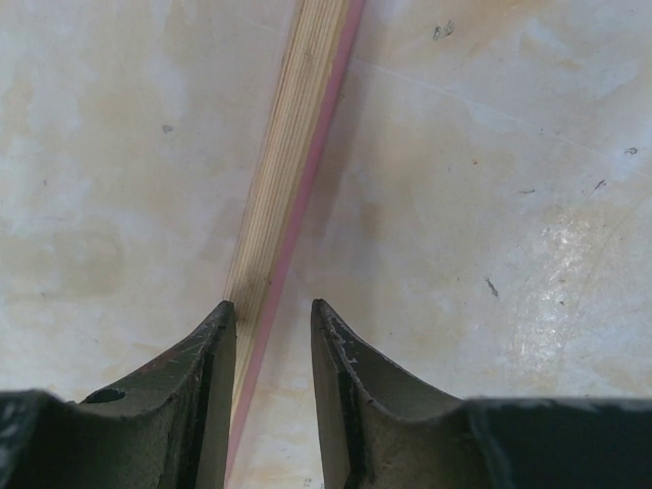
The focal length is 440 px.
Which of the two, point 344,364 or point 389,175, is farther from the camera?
point 389,175

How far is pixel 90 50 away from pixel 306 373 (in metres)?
0.15

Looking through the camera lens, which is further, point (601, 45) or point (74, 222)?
point (74, 222)

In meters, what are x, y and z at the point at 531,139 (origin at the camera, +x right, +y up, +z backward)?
(0.062, 0.032, -0.140)

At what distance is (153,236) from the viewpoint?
0.17 metres

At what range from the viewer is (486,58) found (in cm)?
13.8

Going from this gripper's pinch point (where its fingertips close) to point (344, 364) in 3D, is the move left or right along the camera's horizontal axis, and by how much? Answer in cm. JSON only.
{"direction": "right", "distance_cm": 2.1}

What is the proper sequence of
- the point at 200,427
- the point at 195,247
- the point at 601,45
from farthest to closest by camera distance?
the point at 195,247 > the point at 601,45 > the point at 200,427

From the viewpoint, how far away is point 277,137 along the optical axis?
153 millimetres

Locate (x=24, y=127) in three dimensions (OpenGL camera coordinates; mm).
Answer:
(-126, 49, -173)

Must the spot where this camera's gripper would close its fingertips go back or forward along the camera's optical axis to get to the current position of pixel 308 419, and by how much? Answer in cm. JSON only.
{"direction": "forward", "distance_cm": 2.6}

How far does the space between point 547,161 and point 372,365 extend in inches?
3.59

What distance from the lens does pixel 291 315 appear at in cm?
16.7

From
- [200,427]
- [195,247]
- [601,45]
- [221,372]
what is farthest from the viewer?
[195,247]

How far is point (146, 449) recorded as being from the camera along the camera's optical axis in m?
0.05

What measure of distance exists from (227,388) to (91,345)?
0.363ft

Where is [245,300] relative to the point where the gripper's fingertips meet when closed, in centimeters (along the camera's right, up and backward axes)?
(-1.3, 0.1, -1.5)

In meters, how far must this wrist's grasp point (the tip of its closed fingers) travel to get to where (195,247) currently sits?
0.04

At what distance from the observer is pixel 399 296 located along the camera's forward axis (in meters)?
0.16

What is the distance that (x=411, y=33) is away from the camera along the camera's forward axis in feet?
0.46

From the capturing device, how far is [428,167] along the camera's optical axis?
0.15m

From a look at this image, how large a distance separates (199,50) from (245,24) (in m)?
0.02

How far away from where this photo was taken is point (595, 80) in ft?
0.44

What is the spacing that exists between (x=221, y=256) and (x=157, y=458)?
12.1cm

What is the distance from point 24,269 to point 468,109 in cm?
19.4

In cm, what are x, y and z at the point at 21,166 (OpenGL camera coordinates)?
(-13.0, 3.3, -17.7)
